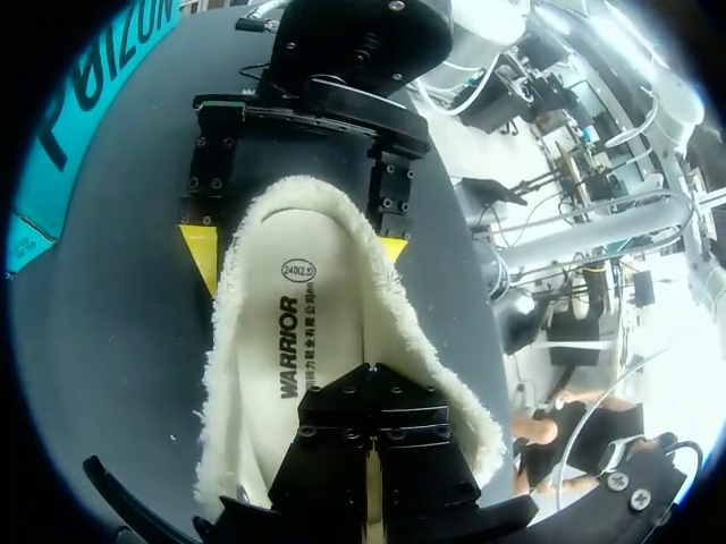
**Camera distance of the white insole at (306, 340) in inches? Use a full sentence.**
The white insole at (306, 340) lies at roughly 4.4 in from the camera.

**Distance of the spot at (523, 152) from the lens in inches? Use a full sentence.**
Relative to the camera, the spot at (523, 152) sits at a depth of 87.9 in.

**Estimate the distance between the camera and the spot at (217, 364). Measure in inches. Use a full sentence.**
From where the picture was taken, the spot at (217, 364) is about 3.2 in away.

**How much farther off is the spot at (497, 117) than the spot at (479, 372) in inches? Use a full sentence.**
In this image, the spot at (497, 117) is behind the spot at (479, 372) by roughly 50.9 in.

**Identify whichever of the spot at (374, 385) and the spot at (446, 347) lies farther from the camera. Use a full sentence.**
Comparing the spot at (446, 347) and the spot at (374, 385), the more distant object is the spot at (446, 347).

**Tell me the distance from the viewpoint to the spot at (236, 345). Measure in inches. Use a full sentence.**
The spot at (236, 345) has a depth from the camera of 3.7 in.

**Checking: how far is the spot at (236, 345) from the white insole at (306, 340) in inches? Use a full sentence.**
Between the spot at (236, 345) and the white insole at (306, 340), the distance is 1.4 in.

